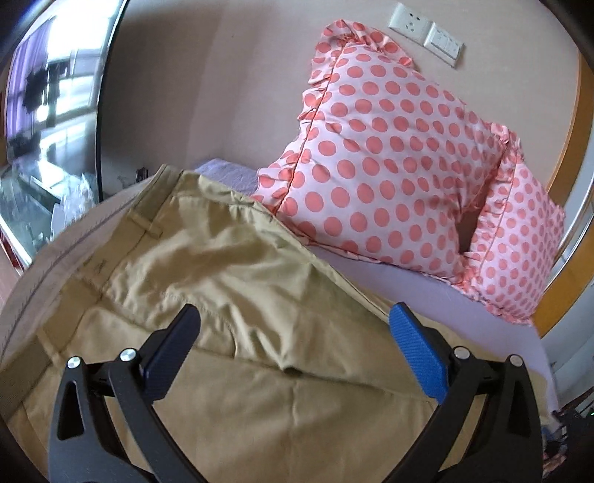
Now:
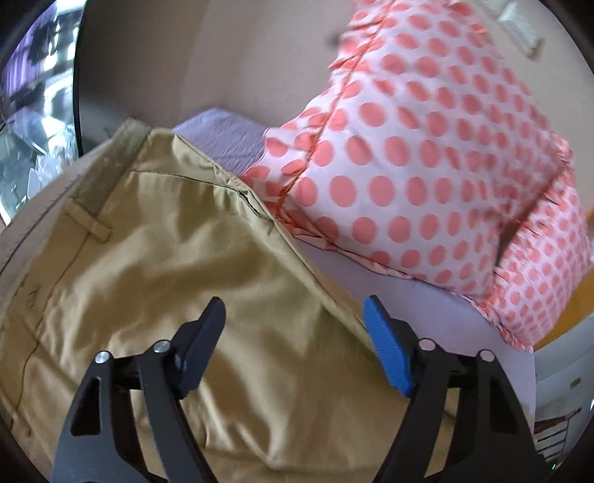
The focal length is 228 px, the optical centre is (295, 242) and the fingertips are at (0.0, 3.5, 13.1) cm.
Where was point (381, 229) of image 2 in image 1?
[345, 223]
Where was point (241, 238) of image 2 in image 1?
[250, 235]
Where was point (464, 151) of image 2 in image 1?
[399, 159]
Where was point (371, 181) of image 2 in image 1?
[332, 192]
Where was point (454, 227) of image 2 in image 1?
[404, 215]
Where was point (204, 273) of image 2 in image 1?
[228, 253]
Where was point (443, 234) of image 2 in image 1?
[396, 223]
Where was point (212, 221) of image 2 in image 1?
[230, 227]
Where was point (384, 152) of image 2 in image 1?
[338, 171]
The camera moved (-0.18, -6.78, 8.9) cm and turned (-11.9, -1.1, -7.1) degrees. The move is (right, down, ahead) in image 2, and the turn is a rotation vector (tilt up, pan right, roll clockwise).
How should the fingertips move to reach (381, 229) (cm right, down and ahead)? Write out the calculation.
In image 1: (345, 223)
Lens distortion: small
With the camera's turn undone = (345, 223) rotated by (11.9, 1.1, 7.1) degrees = (357, 181)
Shift in y = 181 − 229 = -48 px
Pixels from centre = 181 − 242 = -61 px
Depth = (focal length × move down − pixels from centre × move ahead) ÷ shift = (228 × (-6.78) − (-61) × 8.9) ÷ (-48) = (-1545.84 − (-542.9)) ÷ (-48) = -1002.94 ÷ (-48) = 20.9 cm
Right of the camera ≈ 8.3 cm
Down from the camera ≈ -1.3 cm
From the fingertips = (right, down, depth) − fingertips = (8.3, -1.3, 20.9) − (0.0, 3.5, 13.1) = (8.3, -4.8, 7.8) cm
Between the fingers? no
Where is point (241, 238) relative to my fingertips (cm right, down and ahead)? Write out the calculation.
In image 1: (250, 235)
Lens distortion: small
With the camera's turn undone = (250, 235) rotated by (11.9, 1.1, 7.1) degrees = (257, 181)
Shift in y = 181 − 238 = -57 px
Pixels from centre = 181 − 242 = -61 px
Depth = (focal length × move down − pixels from centre × move ahead) ÷ shift = (228 × (-6.78) − (-61) × 8.9) ÷ (-57) = (-1545.84 − (-542.9)) ÷ (-57) = -1002.94 ÷ (-57) = 17.6 cm
Right of the camera = (x − centre x) × depth ÷ focal length = (241 − 295) × 17.6 ÷ 228 = -4.2 cm
Down from the camera = (y − centre y) × depth ÷ focal length = (238 − 242) × 17.6 ÷ 228 = -0.3 cm
From the fingertips = (right, down, depth) − fingertips = (-4.2, -0.3, 17.6) − (0.0, 3.5, 13.1) = (-4.2, -3.8, 4.5) cm
Between the fingers? no
